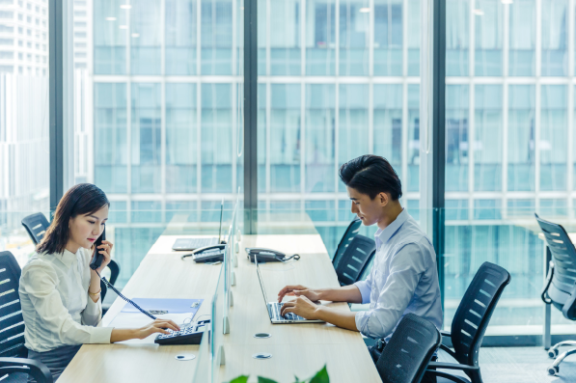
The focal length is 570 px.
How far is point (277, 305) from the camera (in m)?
2.19
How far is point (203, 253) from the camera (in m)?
3.28
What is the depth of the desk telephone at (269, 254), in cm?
327.1
